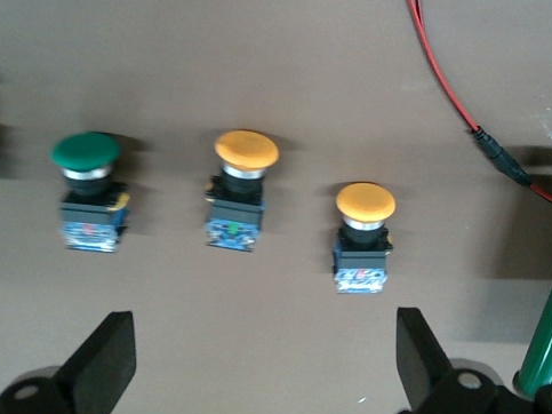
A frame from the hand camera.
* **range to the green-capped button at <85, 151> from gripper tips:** 17.8 centimeters
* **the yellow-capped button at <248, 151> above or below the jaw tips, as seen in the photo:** above
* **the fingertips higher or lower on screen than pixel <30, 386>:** higher
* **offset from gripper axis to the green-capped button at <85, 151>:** 12.3 centimeters left / 5.2 centimeters up
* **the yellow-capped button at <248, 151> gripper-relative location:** 1.9 centimeters left / 5.2 centimeters up / 11.6 centimeters forward
